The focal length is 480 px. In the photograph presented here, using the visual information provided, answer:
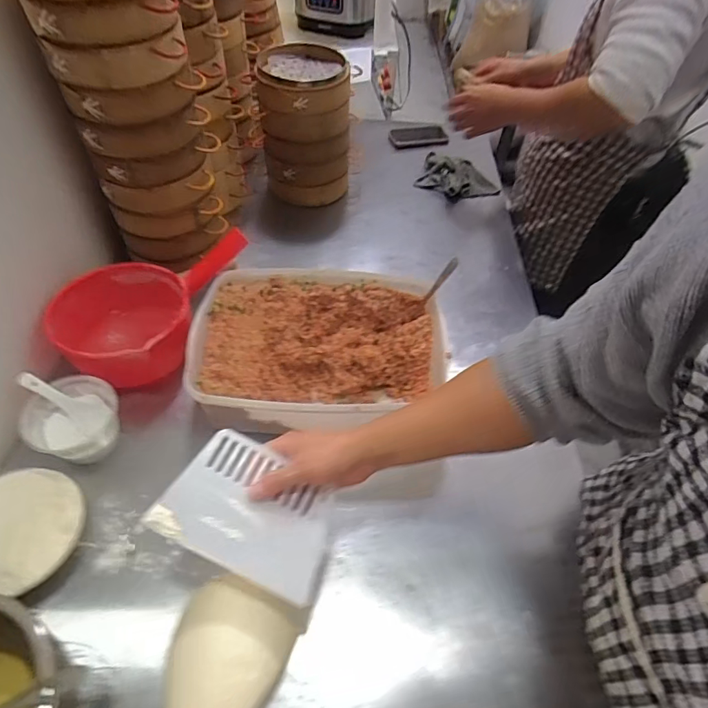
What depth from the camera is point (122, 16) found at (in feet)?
1.848

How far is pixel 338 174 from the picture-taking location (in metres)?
1.067

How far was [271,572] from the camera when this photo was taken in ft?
1.589

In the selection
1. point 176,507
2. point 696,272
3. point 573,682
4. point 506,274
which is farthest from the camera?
point 506,274

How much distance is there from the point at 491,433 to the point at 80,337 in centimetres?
67.1

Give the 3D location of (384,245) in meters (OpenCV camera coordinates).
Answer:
(0.064, -0.233, 1.020)

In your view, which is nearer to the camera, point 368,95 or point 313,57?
point 313,57

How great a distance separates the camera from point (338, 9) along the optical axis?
5.206 ft

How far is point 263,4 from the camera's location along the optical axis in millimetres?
1212

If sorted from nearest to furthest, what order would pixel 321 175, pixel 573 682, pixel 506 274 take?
pixel 573 682
pixel 506 274
pixel 321 175

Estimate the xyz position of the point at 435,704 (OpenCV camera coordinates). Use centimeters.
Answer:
(9.0, 38.7, 52.6)

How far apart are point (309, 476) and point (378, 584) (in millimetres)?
188

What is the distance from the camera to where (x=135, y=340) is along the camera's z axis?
810mm

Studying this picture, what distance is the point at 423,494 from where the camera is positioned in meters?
0.675

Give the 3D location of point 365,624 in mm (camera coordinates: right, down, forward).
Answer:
(14, 319, 560)

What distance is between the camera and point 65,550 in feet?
1.807

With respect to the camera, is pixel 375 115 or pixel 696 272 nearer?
pixel 696 272

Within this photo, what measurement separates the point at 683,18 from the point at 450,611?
0.830m

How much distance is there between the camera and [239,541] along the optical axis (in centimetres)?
49.0

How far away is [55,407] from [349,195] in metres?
0.749

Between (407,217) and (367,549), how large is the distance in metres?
0.753

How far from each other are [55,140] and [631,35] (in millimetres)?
833

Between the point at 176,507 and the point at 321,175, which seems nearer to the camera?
the point at 176,507
